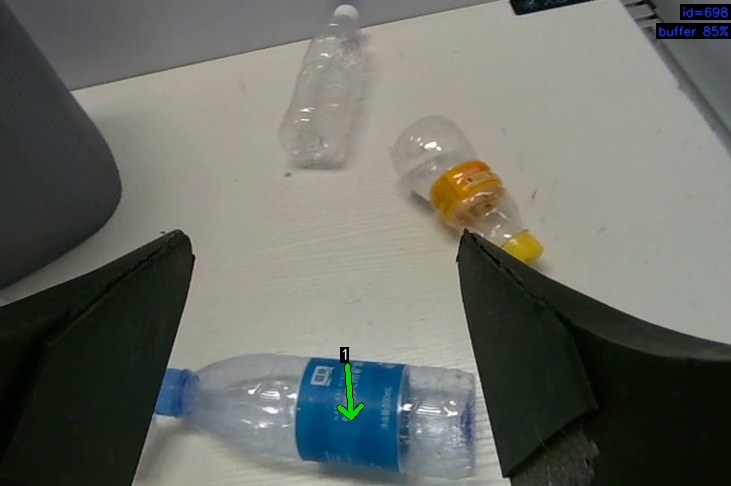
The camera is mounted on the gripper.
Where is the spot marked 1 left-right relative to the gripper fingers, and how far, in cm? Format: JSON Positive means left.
{"left_cm": -1.0}

